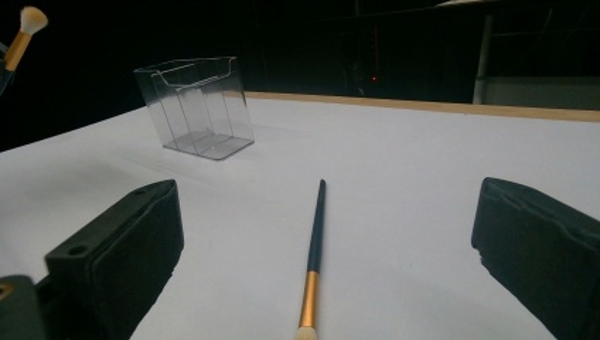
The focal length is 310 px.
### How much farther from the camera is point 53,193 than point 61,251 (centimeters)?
27.4

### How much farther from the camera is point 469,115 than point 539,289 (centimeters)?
30.3

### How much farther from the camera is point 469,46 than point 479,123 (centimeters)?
114.8

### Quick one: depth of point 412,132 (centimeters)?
34.4

